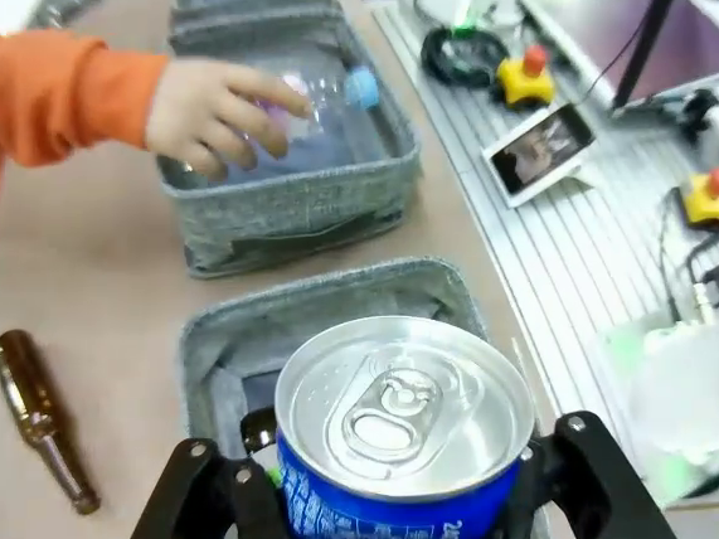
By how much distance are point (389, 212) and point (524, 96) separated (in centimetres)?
41.4

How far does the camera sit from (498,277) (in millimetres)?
413

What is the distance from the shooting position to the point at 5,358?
1.099 ft

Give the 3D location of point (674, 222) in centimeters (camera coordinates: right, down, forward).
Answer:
(49.3, -7.9, 59.5)

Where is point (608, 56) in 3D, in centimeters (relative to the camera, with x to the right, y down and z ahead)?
(45.6, -39.9, 69.1)

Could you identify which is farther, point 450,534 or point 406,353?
point 406,353

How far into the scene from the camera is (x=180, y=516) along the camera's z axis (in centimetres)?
8.6

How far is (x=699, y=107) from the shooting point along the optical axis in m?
0.612

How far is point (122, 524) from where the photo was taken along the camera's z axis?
1.038 ft

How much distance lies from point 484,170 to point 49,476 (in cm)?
67.4

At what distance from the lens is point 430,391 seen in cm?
9.5

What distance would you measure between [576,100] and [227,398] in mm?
738

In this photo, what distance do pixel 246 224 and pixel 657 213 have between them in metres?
0.611

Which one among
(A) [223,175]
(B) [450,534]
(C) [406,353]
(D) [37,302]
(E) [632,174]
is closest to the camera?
(B) [450,534]

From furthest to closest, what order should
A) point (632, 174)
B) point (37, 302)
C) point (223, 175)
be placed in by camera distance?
point (632, 174) > point (37, 302) > point (223, 175)

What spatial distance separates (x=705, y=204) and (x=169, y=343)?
2.444 ft

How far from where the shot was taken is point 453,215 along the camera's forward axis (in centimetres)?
44.9

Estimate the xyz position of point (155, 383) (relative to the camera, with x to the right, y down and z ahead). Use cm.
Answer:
(-18.6, 10.2, 37.8)

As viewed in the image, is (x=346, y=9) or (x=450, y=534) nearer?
(x=450, y=534)

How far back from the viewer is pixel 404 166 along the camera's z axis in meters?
0.369

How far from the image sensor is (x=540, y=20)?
77.5 centimetres

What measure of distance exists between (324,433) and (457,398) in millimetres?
29

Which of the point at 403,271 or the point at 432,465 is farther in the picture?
the point at 403,271
